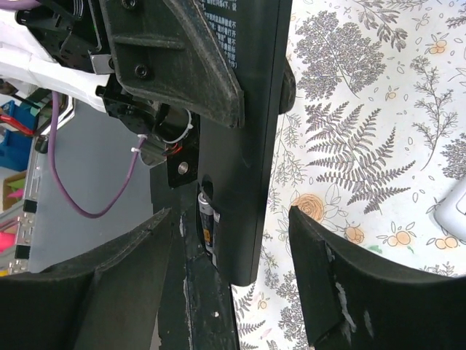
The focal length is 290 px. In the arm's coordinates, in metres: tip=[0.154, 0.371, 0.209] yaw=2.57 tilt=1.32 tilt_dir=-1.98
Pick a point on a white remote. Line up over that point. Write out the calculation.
White remote: at (450, 213)
Going straight down, the gripper lands at: (230, 215)
Offset right in the picture: about 0.114 m
Offset up in the picture: about 0.027 m
Picture right, in the arm's axes = (cos(yaw), sin(yaw)) = (cos(2.57), sin(2.57)) = (-0.841, 0.541)
Picture up, in the arm's axes = (-sin(yaw), cos(yaw)) = (-0.541, -0.841)
Move = offset right * picture right + offset up * picture up = 0.114 * (-0.841, 0.541) + 0.027 * (-0.541, -0.841) = (-0.110, 0.039) m
Goal = tip + move = (0.154, 0.371) + (-0.110, 0.039) = (0.044, 0.410) m
Length of the move = sqrt((-0.110)^2 + 0.039^2) = 0.117 m
Lined up already (within 0.02 m)? 0.117 >= 0.02, so no
